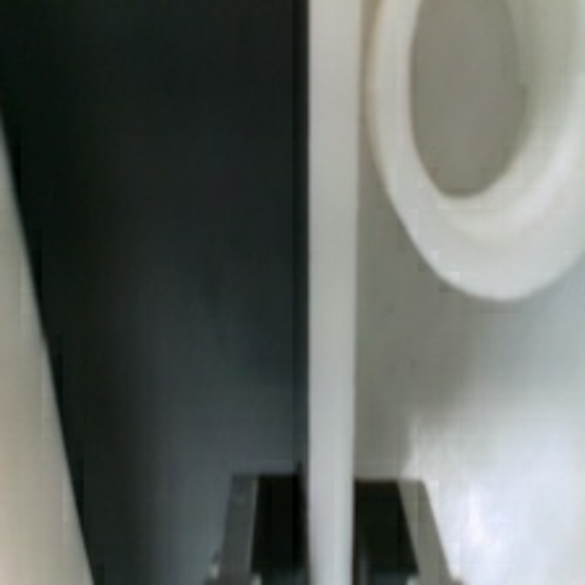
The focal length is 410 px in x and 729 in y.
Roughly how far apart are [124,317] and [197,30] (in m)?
0.045

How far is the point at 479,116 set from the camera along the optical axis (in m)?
0.075

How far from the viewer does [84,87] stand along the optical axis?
3.90 inches

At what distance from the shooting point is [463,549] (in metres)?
0.083

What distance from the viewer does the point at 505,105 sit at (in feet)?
0.244

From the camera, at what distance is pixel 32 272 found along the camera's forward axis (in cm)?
10.4

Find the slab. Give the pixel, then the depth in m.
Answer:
(471, 393), 0.081 m

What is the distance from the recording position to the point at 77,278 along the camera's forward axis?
4.17 inches

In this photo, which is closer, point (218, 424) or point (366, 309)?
point (366, 309)

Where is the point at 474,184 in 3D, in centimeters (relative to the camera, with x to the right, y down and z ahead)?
(3.3, -1.1, 7.6)

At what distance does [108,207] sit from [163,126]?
0.019 m

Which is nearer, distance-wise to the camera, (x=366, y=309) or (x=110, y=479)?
(x=366, y=309)

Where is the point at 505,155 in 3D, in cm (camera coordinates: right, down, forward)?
(3.8, -1.4, 7.5)

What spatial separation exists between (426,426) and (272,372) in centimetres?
3.8

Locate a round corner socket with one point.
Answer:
(432, 223)

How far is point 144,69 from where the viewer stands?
3.80 inches

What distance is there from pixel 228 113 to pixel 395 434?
0.179ft

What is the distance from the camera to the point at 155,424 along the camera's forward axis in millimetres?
109

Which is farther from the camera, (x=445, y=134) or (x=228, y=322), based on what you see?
(x=228, y=322)
